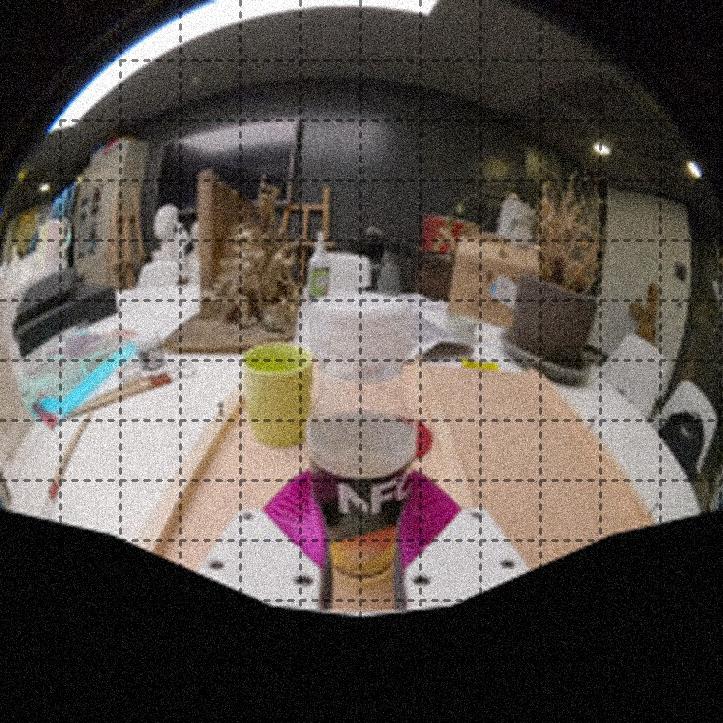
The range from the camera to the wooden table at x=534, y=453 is thirty-two centimetres.
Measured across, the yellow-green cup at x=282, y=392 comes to seven centimetres.
